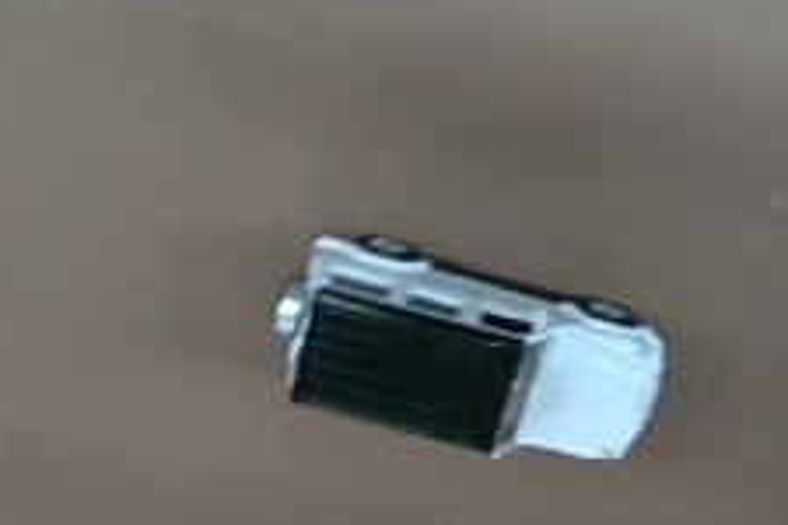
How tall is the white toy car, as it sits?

5.1 centimeters

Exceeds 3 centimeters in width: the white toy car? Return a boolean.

true

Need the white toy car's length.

12.8 centimeters

